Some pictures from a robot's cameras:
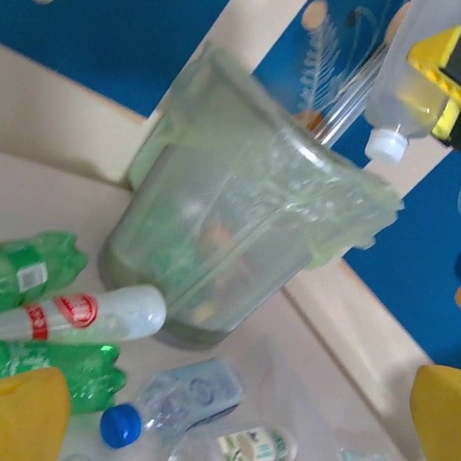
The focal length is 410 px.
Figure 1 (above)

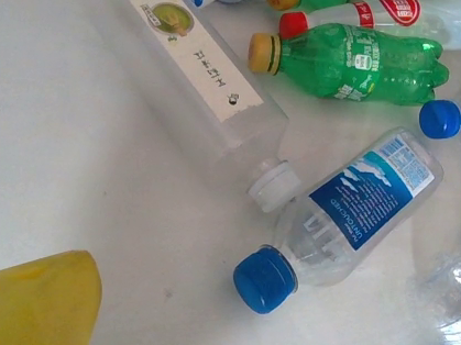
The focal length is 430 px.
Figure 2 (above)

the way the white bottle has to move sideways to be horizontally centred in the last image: left.
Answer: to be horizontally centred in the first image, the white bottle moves right.
